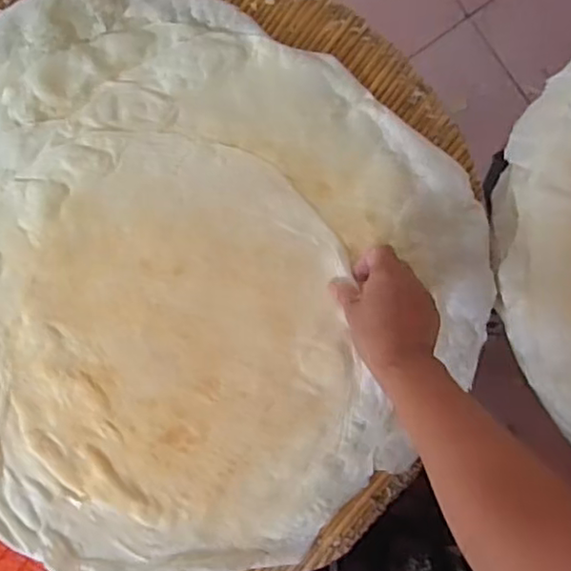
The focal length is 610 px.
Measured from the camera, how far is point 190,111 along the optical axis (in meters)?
0.597

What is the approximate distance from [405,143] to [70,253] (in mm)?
353

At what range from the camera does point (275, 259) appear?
2.003 feet

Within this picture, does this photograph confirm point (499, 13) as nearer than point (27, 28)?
No

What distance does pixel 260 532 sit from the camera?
0.620m

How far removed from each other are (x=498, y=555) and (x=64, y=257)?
1.498 ft

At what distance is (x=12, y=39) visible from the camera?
0.573m

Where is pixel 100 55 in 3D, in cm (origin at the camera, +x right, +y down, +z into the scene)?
(-18.7, -22.7, 58.2)

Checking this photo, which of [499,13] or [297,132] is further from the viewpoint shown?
[499,13]

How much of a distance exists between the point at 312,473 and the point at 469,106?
757 millimetres

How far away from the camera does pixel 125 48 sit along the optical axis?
58.7 cm

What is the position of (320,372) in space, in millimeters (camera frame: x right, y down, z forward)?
(30, 88, 620)

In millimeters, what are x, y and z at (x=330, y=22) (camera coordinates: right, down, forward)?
(39, -261, 611)

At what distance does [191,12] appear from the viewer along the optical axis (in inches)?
23.36

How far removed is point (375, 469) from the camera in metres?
0.628

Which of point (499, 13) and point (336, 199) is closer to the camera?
point (336, 199)

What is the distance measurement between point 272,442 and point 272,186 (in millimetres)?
261

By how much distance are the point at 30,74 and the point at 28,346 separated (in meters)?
0.272

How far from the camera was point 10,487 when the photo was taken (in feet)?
1.958

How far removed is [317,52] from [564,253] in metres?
0.300

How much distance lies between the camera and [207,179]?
59.9 centimetres
